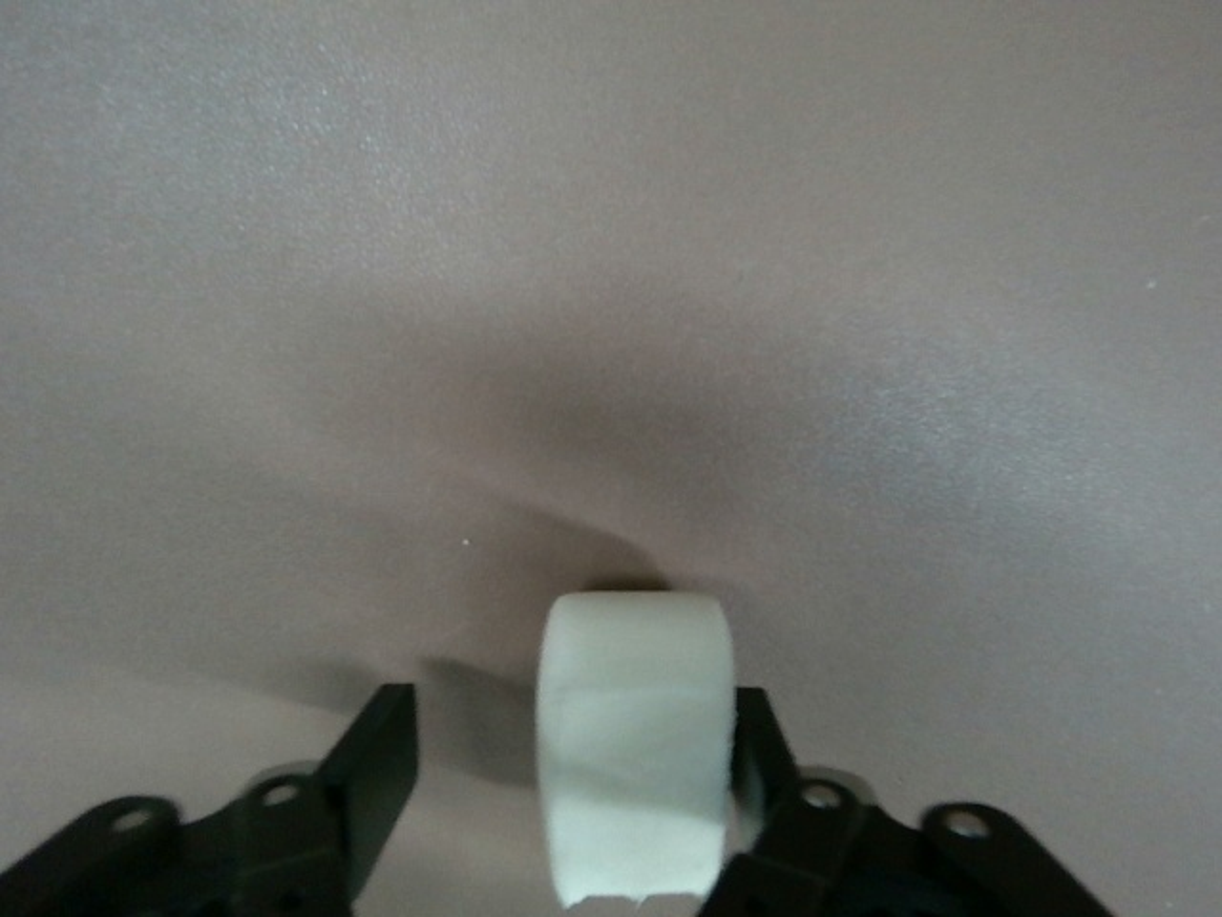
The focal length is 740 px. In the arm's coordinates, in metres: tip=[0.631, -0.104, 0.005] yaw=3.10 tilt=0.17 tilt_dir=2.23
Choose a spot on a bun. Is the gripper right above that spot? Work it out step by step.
Bun: pixel (634, 734)
Going straight down, the gripper lands at: (570, 746)
Gap right in the picture: about 0.011 m
Gap up in the picture: about 0.021 m
Picture right, in the arm's axes = (cos(yaw), sin(yaw)) = (cos(3.10), sin(3.10)) = (-0.999, 0.042)
Picture up, in the arm's axes = (-sin(yaw), cos(yaw)) = (-0.042, -0.999)
Move = gap right * picture right + gap up * picture up = 0.011 * (-0.999, 0.042) + 0.021 * (-0.042, -0.999) = (-0.012, -0.021) m
Target = tip + move = (0.631, -0.104) + (-0.012, -0.021) = (0.619, -0.125) m
Distance to move = sqrt((-0.012)^2 + (-0.021)^2) = 0.024 m
Lined up (within 0.02 m)? 0.024 >= 0.02, so no
